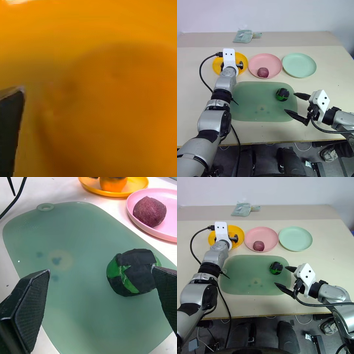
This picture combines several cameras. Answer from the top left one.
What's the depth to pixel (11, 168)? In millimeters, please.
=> approx. 88 mm
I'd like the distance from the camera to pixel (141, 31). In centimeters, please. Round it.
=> approx. 20 cm
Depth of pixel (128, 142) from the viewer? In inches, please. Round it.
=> approx. 3 in
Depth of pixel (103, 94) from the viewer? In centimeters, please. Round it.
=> approx. 9 cm
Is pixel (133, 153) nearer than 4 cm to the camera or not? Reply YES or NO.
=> NO
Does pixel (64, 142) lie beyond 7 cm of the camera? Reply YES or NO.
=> YES
